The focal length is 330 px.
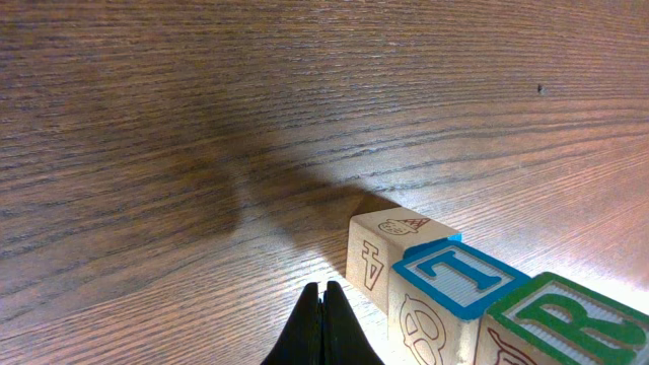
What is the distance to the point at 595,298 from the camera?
82mm

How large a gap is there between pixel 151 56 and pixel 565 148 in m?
0.237

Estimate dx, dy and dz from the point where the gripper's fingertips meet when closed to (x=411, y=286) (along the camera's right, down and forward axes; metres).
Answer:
(0.026, -0.004, 0.001)

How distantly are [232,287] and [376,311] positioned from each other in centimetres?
7.5

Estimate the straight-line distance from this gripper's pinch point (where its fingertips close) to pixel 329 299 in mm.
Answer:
14

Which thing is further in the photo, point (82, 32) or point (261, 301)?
point (261, 301)

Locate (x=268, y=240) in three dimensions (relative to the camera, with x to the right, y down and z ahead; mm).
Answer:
(-20, 20, 115)

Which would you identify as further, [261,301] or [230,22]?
[261,301]

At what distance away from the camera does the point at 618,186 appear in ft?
0.901

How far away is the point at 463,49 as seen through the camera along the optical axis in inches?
5.57

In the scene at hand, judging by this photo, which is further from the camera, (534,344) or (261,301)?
(261,301)

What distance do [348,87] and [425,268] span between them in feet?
0.216

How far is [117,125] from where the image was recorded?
0.084 metres

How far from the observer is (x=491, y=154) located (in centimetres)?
17.0

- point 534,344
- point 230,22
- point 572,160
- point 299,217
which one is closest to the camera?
point 534,344

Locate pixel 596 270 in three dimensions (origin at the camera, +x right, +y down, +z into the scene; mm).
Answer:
(250, 80, 300)

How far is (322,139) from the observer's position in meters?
0.116

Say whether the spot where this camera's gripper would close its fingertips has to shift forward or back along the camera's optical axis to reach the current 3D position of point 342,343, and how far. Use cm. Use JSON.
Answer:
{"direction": "back", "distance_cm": 3.2}

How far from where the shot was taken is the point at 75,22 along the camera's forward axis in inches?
2.95

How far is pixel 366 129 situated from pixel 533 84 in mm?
114

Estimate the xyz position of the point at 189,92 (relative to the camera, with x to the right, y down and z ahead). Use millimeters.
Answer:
(-38, -25, 91)

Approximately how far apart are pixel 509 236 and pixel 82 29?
222mm

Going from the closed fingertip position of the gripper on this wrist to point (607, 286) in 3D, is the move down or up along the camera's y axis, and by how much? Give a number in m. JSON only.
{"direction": "down", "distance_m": 0.071}

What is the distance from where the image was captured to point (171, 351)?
0.107m

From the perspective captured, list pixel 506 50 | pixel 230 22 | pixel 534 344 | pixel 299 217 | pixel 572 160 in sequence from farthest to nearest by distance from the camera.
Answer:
pixel 572 160
pixel 506 50
pixel 299 217
pixel 230 22
pixel 534 344

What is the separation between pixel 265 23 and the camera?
0.317ft

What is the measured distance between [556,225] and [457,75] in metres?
0.159
